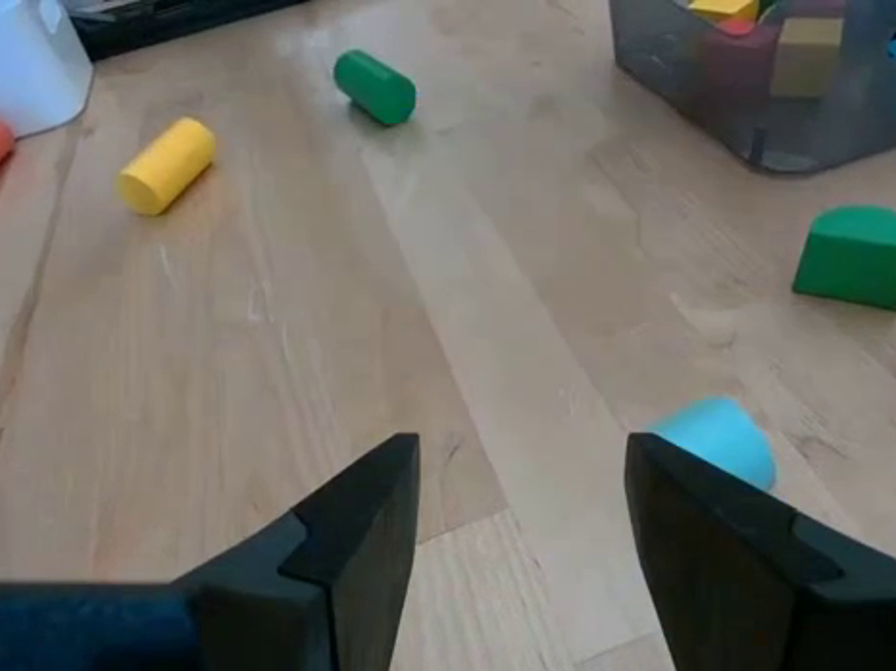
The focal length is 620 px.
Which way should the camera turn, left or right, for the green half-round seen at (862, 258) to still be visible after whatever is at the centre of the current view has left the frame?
right

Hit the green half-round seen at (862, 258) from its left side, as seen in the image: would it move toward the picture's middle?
no

